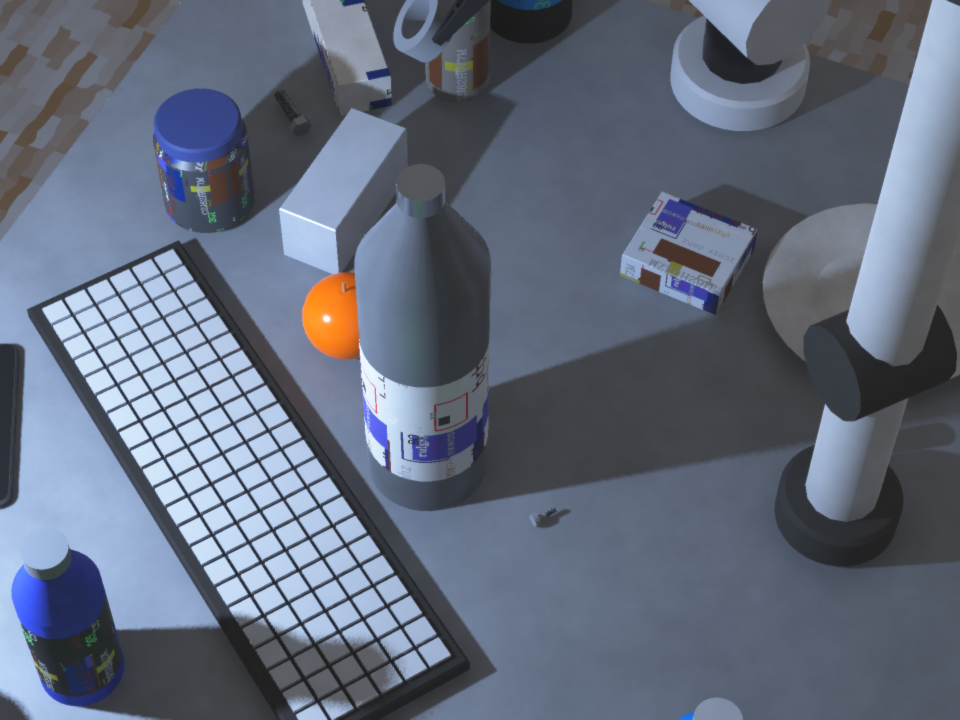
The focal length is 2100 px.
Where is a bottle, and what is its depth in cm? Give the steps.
Pixel: (424, 346)
Endpoints: (359, 337), (489, 337)
Size in the image = 489 - 359 = 130 px
Actual size: about 8.6 cm
Depth = focal length * actual size / size in the image = 2100 * 8.6 / 130 = 138.9 cm
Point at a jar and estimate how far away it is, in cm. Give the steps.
Pixel: (203, 160)
Endpoints: (193, 89), (213, 232)
Size in the image = sqrt((213 - 193)^2 + (232 - 89)^2) = 144 px
Actual size: about 11.4 cm
Depth = focal length * actual size / size in the image = 2100 * 11.4 / 144 = 166.2 cm
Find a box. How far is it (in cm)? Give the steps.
Pixel: (343, 191)
Endpoints: (297, 259), (390, 123)
Size in the image = sqrt((390 - 297)^2 + (259 - 123)^2) = 165 px
Actual size: about 13.1 cm
Depth = focal length * actual size / size in the image = 2100 * 13.1 / 165 = 166.7 cm
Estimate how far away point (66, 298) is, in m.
1.603
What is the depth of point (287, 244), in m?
1.637
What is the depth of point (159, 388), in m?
1.559
